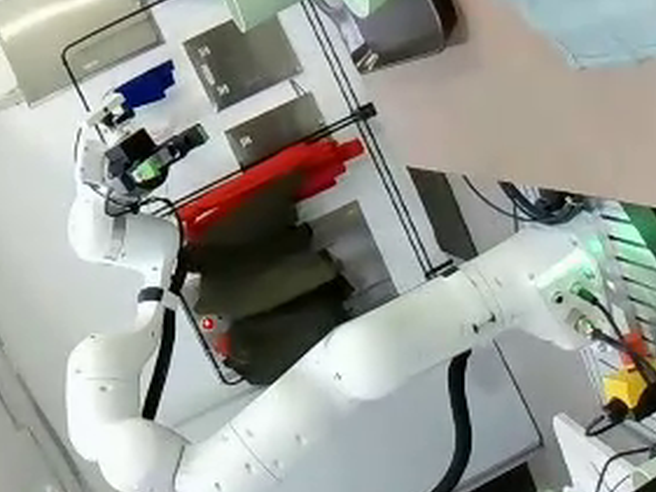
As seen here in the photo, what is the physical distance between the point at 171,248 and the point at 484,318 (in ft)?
1.65

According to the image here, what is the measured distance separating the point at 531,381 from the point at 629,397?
141.30 inches

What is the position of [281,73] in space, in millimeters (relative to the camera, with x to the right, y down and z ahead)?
(-238, -902, 4361)

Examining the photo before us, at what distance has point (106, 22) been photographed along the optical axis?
408.7cm

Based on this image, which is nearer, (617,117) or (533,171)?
(617,117)

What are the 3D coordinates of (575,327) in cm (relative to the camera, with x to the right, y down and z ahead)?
(33.6, 10.8, 111.2)

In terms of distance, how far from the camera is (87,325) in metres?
4.47

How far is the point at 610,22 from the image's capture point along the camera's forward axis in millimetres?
512

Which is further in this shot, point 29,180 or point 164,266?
point 29,180

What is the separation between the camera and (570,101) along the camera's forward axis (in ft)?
2.21

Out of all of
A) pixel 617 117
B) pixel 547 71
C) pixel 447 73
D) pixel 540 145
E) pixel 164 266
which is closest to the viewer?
pixel 617 117

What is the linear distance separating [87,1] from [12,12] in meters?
0.39

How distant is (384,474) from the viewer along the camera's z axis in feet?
15.58

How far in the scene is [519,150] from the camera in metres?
0.83

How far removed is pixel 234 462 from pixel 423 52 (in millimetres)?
587

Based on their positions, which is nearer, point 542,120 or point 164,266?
point 542,120

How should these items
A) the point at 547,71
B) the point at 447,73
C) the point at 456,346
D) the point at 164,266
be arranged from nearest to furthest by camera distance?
the point at 547,71 < the point at 447,73 < the point at 456,346 < the point at 164,266

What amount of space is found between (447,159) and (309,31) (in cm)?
341.8

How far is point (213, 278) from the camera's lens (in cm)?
441.4

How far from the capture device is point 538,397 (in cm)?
445.1

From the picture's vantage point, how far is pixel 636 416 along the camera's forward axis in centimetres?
101.4

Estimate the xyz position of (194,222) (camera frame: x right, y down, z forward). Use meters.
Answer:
(-0.667, -0.119, 4.225)

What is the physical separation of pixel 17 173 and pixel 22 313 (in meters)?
0.77
